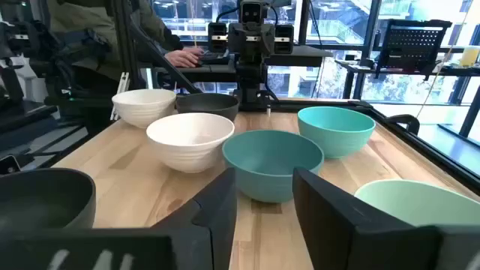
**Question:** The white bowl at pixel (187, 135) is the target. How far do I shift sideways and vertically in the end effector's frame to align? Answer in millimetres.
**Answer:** left: 126 mm / down: 118 mm

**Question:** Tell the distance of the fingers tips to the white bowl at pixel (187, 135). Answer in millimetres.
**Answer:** 407 mm

